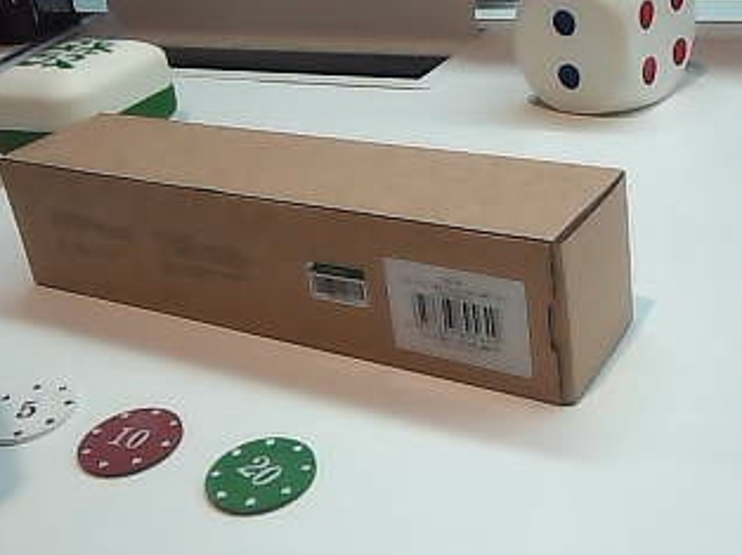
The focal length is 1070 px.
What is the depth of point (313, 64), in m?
0.79
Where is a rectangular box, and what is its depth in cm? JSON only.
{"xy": [471, 268], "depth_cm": 38.1}
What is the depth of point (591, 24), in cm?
60.3
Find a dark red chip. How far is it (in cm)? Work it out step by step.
Pixel: (131, 440)
Edges: (80, 466), (177, 418)
Apparent size = sqrt((177 - 80)^2 + (466 - 418)^2) = 108 px
Real size: about 3.9 cm
Depth = focal length * real size / apparent size = 1070 * 3.9 / 108 = 38.6 cm
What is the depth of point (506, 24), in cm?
82.1
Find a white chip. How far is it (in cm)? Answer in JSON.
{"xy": [24, 414], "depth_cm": 42.9}
